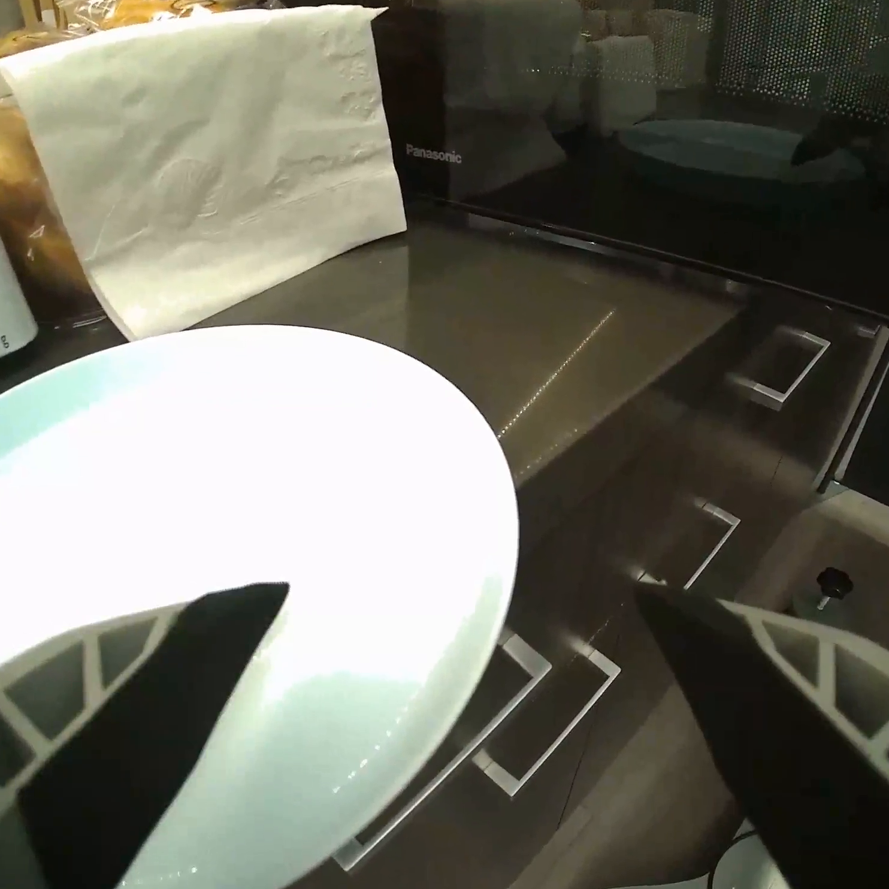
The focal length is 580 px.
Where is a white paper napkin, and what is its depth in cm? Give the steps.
Position in the image: (212, 151)
Endpoints: (178, 19), (251, 295)
Apparent size = sqrt((251 - 178)^2 + (295 - 19)^2) = 285 px
True size ≈ 12.2 cm
Distance = focal length * true size / apparent size = 580 * 12.2 / 285 = 24.8 cm
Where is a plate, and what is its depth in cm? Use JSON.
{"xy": [154, 473], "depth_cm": 18.1}
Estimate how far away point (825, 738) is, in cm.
6.4
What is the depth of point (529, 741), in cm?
33.6
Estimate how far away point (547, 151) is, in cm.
28.1
